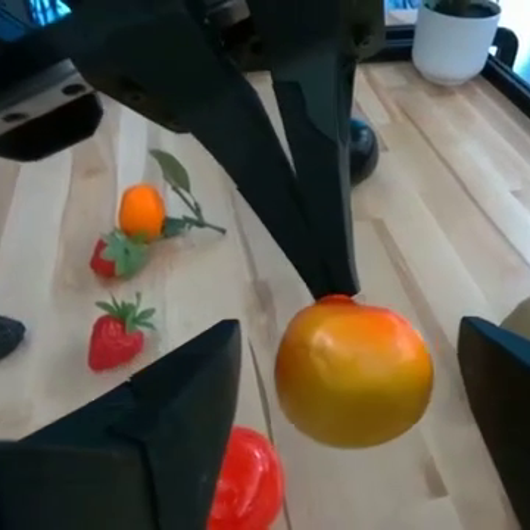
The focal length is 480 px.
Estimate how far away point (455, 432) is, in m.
0.28
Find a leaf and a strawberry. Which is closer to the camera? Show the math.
Leaf: pixel (172, 168), depth ≈ 37.4 cm
Strawberry: pixel (117, 340), depth ≈ 28.8 cm
Compare the depths: 28.8 < 37.4
Closer: strawberry
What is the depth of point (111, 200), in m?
0.41
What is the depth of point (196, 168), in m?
0.45
